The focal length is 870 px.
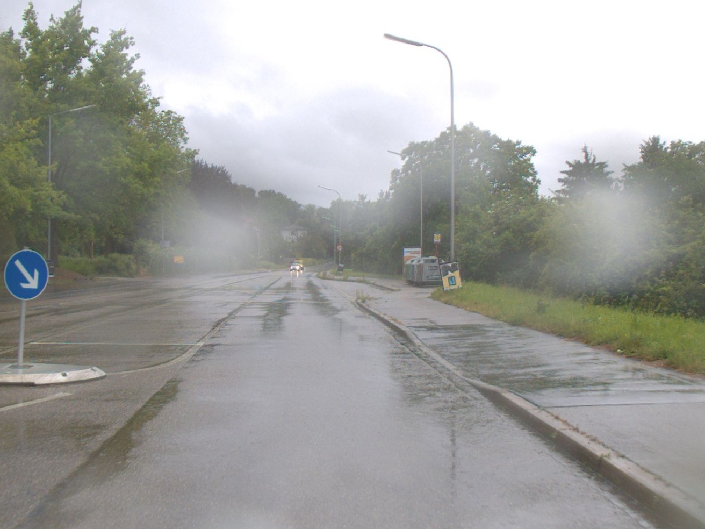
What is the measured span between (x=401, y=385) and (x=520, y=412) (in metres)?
1.81

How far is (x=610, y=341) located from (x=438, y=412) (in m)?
5.59

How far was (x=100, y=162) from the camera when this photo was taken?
158 ft

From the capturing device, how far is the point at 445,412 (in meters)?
8.60

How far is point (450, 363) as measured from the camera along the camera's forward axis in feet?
41.2

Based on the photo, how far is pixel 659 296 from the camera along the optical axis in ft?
89.7

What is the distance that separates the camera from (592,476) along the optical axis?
6424 millimetres

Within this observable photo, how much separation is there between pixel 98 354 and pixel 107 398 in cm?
298

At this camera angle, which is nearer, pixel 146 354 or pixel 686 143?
pixel 146 354

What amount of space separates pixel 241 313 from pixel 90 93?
97.8 ft

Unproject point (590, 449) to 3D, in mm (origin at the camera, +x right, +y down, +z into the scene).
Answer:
(1833, 1360, 6800)

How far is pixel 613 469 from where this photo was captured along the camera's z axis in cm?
646

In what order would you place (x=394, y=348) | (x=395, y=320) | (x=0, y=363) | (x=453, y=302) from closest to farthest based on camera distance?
(x=0, y=363), (x=394, y=348), (x=395, y=320), (x=453, y=302)

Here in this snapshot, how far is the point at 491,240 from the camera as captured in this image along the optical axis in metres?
45.6

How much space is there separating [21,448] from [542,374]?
6.33m

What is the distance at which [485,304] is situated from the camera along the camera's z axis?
22039mm

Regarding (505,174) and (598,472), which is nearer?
(598,472)

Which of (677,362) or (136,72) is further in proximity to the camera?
(136,72)

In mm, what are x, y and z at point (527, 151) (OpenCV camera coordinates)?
(14283, -8804, 71388)

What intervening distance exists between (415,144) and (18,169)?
42254mm

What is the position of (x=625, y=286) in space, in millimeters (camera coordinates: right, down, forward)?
(9038, 700, 29186)

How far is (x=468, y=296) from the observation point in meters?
25.5

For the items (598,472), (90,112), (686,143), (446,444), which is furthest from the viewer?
(686,143)
